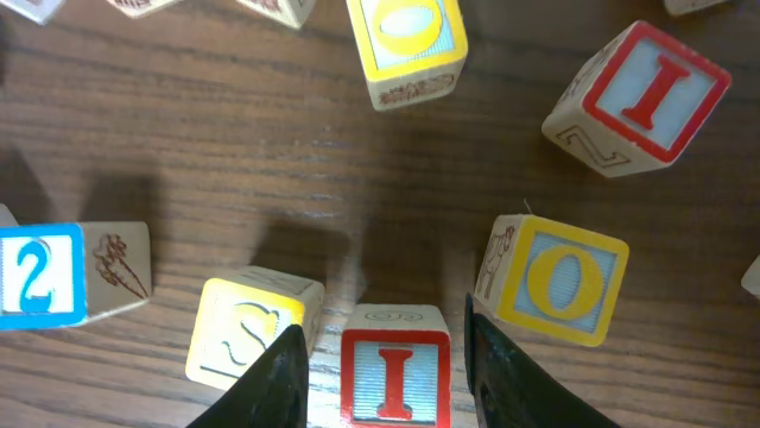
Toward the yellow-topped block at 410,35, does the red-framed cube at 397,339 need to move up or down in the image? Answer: up
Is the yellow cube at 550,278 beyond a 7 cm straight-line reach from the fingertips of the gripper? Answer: no
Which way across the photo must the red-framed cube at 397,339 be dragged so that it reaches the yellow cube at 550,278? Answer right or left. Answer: right
